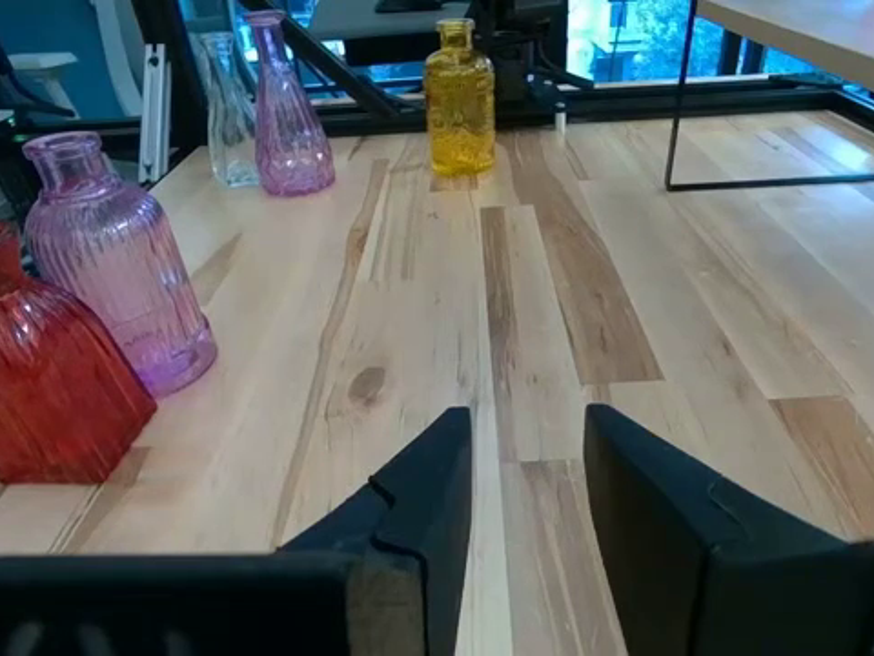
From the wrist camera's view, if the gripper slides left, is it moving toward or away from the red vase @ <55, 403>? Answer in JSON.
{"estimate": "toward"}
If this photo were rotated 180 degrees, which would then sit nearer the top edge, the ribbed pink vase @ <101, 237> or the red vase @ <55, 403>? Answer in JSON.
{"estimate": "the red vase"}
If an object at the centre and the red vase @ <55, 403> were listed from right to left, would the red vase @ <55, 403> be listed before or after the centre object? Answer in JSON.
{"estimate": "after"}
